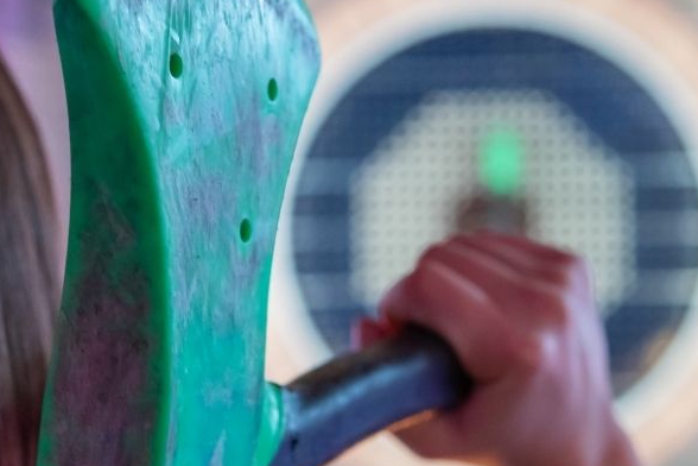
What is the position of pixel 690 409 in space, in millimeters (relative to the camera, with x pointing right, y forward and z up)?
(663, 2798, -343)

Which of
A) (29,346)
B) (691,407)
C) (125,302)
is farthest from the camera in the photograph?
(691,407)

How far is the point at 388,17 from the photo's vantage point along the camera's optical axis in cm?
289

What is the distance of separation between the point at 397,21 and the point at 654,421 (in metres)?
0.94

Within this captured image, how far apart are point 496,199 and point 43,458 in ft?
8.19

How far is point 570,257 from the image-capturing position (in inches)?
28.1

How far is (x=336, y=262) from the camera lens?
292cm

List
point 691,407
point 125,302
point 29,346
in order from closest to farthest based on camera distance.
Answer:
point 125,302 < point 29,346 < point 691,407

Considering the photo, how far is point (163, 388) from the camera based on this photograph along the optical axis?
1.26 ft

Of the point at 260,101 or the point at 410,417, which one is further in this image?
the point at 410,417

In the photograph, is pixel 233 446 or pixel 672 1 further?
pixel 672 1

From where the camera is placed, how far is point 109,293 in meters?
0.38

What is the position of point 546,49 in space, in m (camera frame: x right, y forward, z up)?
(0.40, 2.86, 0.37)

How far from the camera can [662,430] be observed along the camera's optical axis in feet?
9.18

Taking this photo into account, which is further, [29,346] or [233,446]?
[29,346]

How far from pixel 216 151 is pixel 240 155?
0.02 meters

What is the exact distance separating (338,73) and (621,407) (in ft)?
2.86

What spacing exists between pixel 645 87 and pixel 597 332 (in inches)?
85.6

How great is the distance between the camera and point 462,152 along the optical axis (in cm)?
286

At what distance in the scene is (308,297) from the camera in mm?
2929

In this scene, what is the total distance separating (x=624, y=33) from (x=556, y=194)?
0.34 m

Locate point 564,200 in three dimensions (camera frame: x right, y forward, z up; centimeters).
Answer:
(43, 285, 7)

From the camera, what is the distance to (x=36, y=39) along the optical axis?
2.72m
